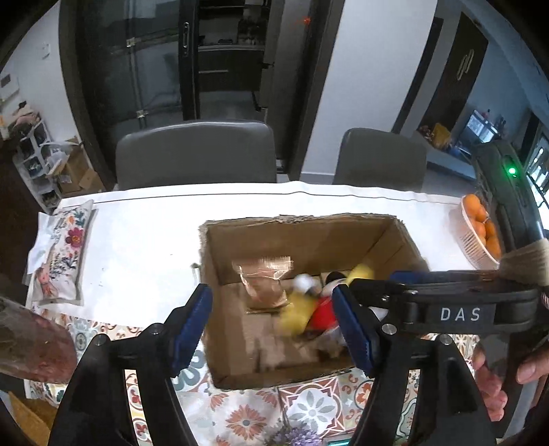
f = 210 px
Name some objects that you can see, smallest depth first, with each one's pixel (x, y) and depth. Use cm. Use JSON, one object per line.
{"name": "cardboard box", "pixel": [243, 350], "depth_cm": 25.1}
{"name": "brown plastic packet", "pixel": [260, 278], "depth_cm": 25.4}
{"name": "gray chair", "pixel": [195, 152], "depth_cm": 40.4}
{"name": "gray chair", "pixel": [368, 157], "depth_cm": 49.5}

